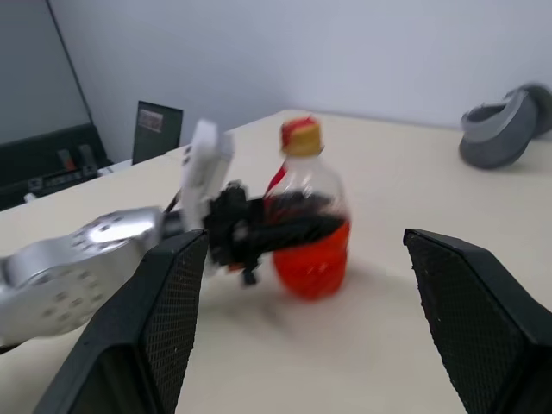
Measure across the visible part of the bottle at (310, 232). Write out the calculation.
Actual size ≈ 15.6 cm
Edges: (293, 119), (320, 299)
Apparent size = sqrt((320 - 293)^2 + (299 - 119)^2) = 182 px
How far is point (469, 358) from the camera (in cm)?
7.1
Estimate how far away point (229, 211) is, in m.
0.253
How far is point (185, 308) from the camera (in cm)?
8.0
